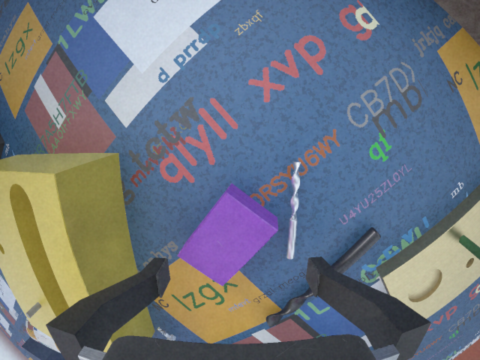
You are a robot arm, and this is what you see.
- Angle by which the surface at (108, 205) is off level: 90 deg
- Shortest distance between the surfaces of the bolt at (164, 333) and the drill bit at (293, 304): 9.7 centimeters
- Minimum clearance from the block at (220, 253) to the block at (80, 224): 4.7 centimeters
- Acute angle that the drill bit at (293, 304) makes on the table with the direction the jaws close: 52 deg
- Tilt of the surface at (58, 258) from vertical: 90 deg
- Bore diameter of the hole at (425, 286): 3.5 centimeters
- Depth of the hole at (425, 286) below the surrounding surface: 0.4 centimeters
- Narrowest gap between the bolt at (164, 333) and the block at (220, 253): 10.5 centimeters
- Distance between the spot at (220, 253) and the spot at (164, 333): 13.2 centimeters
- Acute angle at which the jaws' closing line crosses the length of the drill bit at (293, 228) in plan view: 89 deg
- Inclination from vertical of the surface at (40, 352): 1 deg
